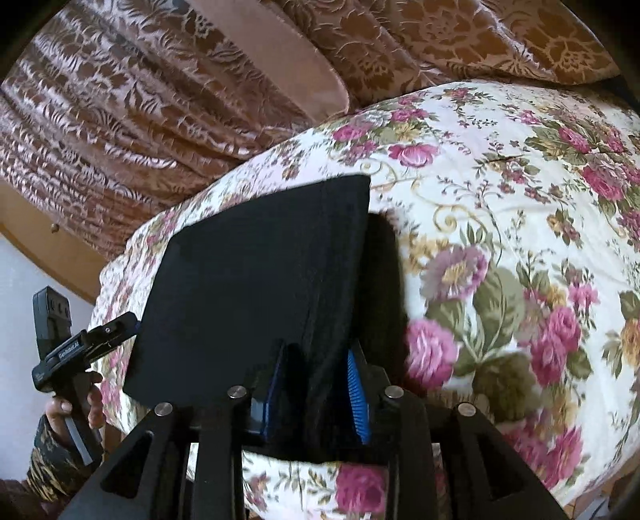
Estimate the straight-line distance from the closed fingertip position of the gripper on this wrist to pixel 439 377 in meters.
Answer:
0.082

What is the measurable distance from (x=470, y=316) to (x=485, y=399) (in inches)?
2.30

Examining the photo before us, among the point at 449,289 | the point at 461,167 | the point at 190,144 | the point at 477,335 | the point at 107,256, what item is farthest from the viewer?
the point at 107,256

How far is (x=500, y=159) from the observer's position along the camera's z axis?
19.4 cm

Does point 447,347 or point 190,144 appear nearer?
point 447,347

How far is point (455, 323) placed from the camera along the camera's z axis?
146 mm

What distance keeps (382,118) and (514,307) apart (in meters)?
0.342

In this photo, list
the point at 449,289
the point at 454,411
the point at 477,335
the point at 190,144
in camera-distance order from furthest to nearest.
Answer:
the point at 190,144, the point at 449,289, the point at 477,335, the point at 454,411

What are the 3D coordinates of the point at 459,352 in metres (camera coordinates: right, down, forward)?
(0.093, 0.048, 0.133)

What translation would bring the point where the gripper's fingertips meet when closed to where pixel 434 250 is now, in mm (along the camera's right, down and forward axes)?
(99, -59, 60)

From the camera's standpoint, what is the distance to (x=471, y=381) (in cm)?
11.9

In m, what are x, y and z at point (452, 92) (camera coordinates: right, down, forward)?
(0.240, -0.323, 0.286)

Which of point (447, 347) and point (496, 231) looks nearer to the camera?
point (447, 347)

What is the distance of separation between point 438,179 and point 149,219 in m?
0.847

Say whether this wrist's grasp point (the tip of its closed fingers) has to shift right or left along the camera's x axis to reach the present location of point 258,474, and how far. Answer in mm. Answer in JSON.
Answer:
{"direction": "left", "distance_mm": 44}

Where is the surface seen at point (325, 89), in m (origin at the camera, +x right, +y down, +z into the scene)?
(0.020, -0.343, 0.354)

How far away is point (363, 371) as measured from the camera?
0.085 m

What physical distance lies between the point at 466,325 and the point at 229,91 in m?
0.530

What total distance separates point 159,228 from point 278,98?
50.1 cm

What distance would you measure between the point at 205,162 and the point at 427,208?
0.552 metres

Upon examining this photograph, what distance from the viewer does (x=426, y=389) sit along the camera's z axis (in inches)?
5.15

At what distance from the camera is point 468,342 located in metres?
0.134

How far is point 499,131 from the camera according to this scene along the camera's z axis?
207mm

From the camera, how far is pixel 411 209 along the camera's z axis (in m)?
0.222

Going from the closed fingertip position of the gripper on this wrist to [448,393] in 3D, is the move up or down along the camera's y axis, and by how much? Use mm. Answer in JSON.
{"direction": "down", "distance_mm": 34}

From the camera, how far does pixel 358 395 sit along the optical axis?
0.076 meters

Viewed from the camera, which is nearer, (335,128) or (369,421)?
(369,421)
